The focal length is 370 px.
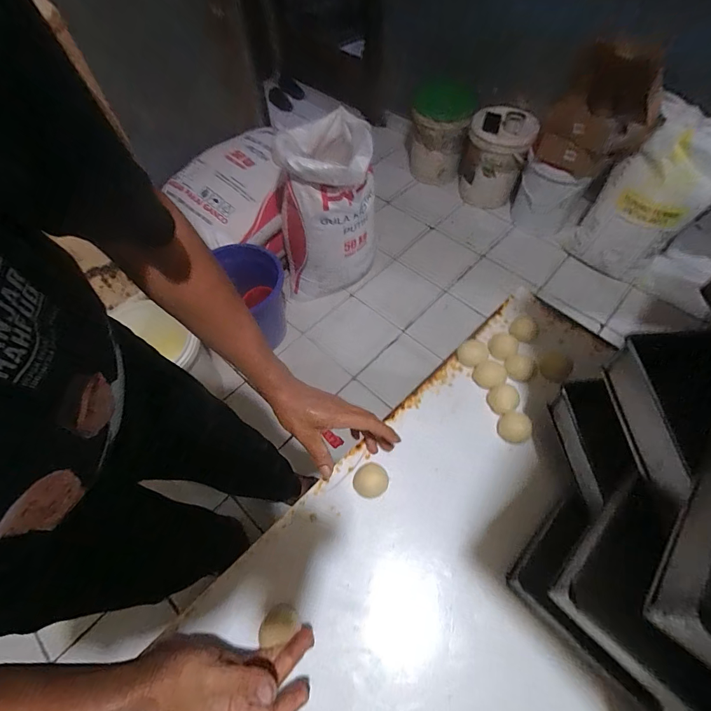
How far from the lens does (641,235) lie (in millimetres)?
1505

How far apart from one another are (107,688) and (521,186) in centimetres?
205.6

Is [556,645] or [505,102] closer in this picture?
[556,645]

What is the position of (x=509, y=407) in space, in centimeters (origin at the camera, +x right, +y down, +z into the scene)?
(22.8, 7.7, 54.8)

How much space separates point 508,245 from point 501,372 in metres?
1.51

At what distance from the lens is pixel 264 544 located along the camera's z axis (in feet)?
1.55

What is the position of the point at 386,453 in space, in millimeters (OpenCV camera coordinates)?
(44, 141, 532)

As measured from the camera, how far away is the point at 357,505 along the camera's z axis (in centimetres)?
49.7

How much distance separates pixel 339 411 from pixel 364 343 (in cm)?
118.3

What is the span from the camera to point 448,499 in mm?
501

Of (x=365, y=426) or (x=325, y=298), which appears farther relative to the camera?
(x=325, y=298)

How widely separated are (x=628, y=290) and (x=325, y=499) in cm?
178.5

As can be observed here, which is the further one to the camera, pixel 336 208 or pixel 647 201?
pixel 647 201

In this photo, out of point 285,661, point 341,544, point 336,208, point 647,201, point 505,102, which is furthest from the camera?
point 505,102

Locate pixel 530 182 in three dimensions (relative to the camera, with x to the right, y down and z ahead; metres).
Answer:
(0.805, -0.797, 1.711)

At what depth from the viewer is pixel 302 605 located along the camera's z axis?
437mm

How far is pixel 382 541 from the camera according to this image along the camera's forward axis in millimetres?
472

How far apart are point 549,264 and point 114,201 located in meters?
1.89

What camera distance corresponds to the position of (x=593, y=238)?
161.2 centimetres

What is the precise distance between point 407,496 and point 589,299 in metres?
1.71

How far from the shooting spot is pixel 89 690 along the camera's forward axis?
1.048ft

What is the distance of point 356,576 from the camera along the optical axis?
451mm

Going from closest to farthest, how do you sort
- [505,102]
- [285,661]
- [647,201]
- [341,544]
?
1. [285,661]
2. [341,544]
3. [647,201]
4. [505,102]
